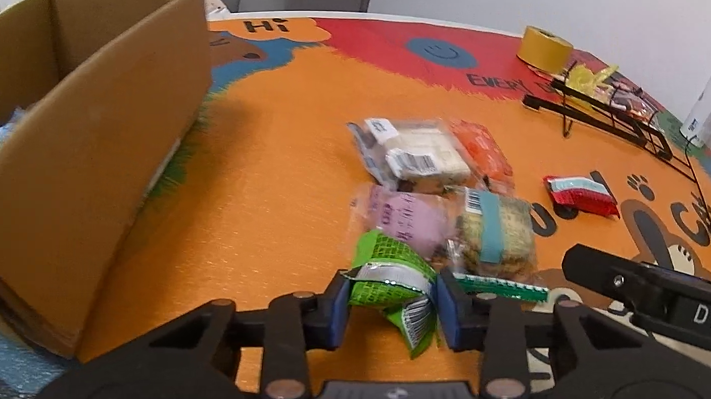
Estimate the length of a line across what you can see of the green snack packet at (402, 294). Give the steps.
Real span: about 4.4 cm
Opposite edges: (355, 253), (435, 324)
Span in pixels = sqrt((435 - 355)^2 + (324 - 253)^2) = 107 px
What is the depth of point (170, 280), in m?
0.155
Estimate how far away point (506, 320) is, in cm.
9.0
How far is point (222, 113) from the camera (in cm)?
25.8
